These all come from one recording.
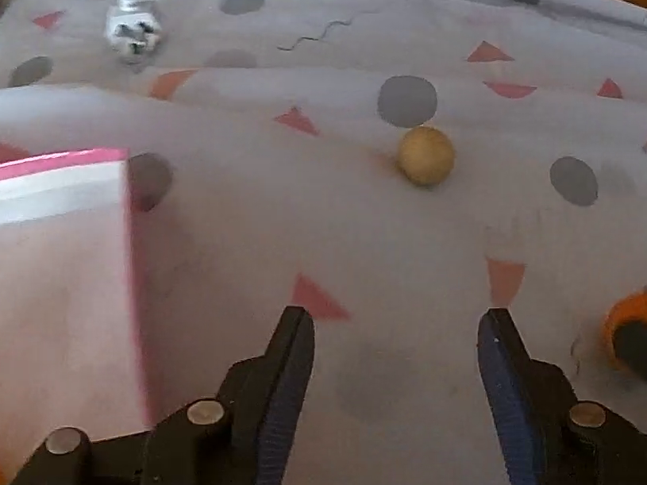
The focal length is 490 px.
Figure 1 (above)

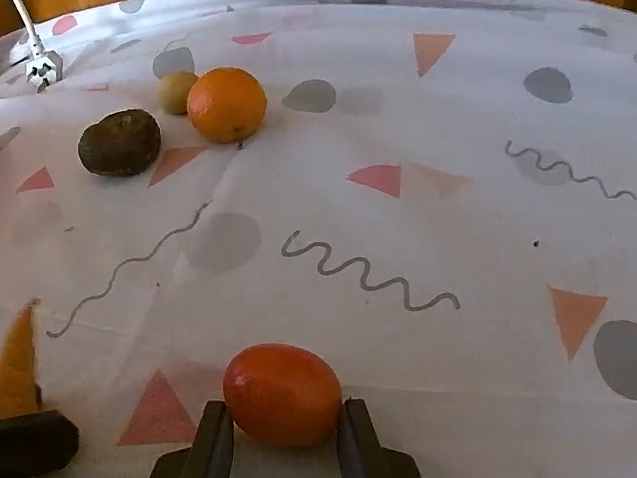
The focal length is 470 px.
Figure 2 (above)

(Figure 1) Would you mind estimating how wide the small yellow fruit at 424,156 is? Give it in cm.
around 2.8 centimetres
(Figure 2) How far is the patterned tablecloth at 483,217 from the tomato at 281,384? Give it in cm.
around 11.1 centimetres
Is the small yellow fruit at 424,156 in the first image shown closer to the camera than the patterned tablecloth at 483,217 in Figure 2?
no
